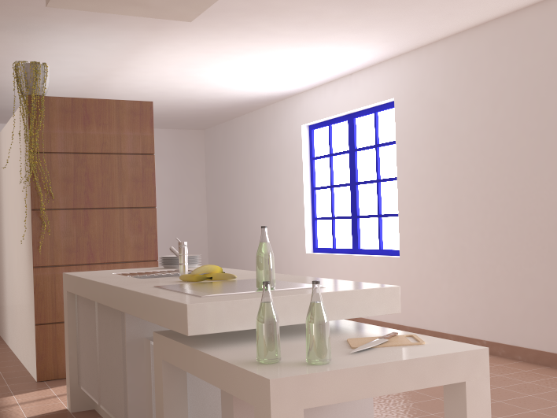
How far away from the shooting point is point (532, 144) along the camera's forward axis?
16.1 feet

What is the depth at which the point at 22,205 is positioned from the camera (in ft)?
17.3

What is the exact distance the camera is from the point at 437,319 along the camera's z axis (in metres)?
5.83

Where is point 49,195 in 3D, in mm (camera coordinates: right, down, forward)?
(-1615, -94, 4900)

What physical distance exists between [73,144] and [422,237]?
117 inches

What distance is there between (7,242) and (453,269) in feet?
12.8

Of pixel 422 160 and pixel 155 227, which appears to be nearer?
pixel 155 227

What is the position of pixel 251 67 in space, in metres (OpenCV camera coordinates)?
(-0.25, -1.31, 6.46)

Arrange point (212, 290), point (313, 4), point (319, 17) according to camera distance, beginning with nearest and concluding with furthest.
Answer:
point (212, 290) < point (313, 4) < point (319, 17)

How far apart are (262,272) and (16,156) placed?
364 centimetres

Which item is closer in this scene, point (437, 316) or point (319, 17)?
point (319, 17)

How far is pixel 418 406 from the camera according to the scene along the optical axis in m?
3.87

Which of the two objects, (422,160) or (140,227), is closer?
(140,227)

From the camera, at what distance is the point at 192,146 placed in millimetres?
10411

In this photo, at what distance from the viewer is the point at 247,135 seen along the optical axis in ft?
29.9

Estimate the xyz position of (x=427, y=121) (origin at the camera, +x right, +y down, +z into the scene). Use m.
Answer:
(1.26, -0.73, 5.90)

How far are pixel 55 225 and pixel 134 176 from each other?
2.20 feet

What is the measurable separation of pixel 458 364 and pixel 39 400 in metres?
3.10

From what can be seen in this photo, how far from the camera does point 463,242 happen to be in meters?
5.53

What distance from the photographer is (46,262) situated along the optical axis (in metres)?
4.87

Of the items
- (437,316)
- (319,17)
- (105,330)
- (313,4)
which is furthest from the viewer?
(437,316)

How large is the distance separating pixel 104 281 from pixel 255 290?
106 cm

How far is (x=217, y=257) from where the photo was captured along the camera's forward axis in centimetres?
1013
